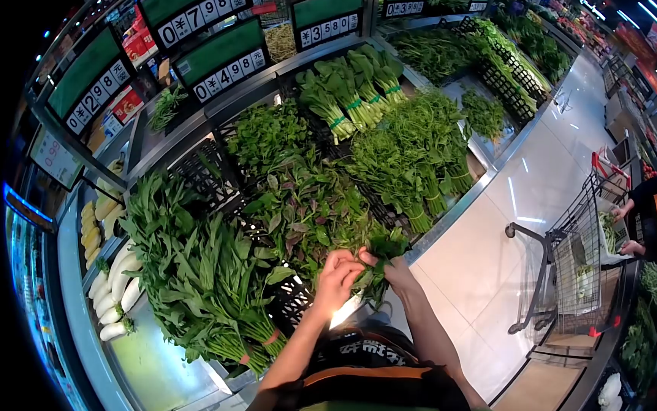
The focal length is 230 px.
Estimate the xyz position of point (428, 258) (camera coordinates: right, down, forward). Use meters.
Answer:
(0.586, 0.318, 1.272)

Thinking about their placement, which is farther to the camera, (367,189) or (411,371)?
(367,189)

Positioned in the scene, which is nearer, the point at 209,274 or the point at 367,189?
the point at 209,274

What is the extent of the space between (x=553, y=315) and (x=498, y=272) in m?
0.672

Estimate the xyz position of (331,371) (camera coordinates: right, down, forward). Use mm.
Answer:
(-4, 222, 257)

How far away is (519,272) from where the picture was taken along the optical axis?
1242 millimetres

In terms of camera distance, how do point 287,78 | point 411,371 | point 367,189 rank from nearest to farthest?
point 411,371, point 367,189, point 287,78

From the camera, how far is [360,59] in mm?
636

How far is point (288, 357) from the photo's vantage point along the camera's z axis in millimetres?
352

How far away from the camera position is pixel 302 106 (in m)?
0.652

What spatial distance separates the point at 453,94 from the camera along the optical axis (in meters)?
0.806

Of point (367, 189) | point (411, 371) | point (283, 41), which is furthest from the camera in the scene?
point (283, 41)

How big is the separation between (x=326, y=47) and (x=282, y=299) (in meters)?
0.905

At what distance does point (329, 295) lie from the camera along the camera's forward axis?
0.390 metres

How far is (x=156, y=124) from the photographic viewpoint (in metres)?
0.792

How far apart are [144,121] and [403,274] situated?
1.308 metres

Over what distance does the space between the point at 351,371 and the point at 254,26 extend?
2.725 ft

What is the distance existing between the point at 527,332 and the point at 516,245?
2.315ft

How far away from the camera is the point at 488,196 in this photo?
1370 mm

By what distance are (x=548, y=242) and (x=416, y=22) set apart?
1441mm

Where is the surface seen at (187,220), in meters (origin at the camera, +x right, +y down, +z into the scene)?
(-0.330, 0.034, 0.471)

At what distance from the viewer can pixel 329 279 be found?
393 mm

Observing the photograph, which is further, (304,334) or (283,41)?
(283,41)
